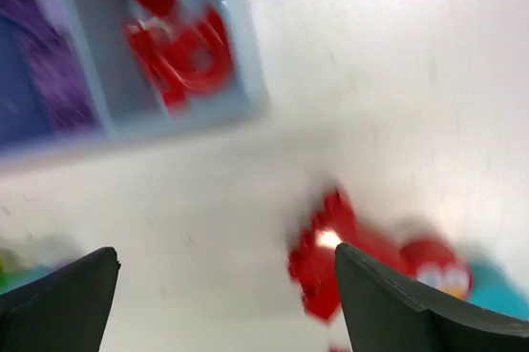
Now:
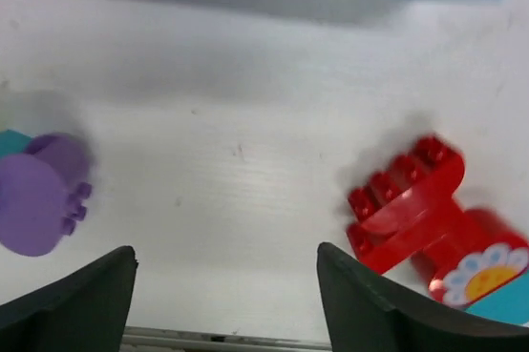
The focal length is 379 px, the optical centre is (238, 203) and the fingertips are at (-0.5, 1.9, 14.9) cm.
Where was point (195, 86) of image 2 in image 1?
[144, 203]
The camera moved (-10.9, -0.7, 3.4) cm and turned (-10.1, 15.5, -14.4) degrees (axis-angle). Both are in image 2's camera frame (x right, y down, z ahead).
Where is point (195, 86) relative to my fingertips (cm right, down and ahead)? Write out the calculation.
Match in image 1: (144, 203)
Lens distortion: small
Without the rotation = (144, 203) rotated by (10.1, -15.5, 14.4) degrees = (34, 91)
Disparity in x = 34 - 195 = -161 px
Pixels from centre = 34 - 238 = -204 px
Depth = (focal length * move right - pixels from centre * move ahead) / disparity = (379 * (-10.9) - (-204) * 3.4) / (-161) = (-4131.1 - (-693.6)) / (-161) = -3437.5 / (-161) = 21.4 cm
Right of the camera = (x - centre x) * depth / focal length = (195 - 238) * 21.4 / 379 = -2.4 cm
Down from the camera = (y - centre y) * depth / focal length = (86 - 203) * 21.4 / 379 = -6.6 cm
From the fingertips = (right, down, depth) - fingertips = (-2.4, -6.6, 21.4) - (-0.5, 1.9, 14.9) = (-1.9, -8.5, 6.5) cm
Would the fingertips close on that exact spot? no
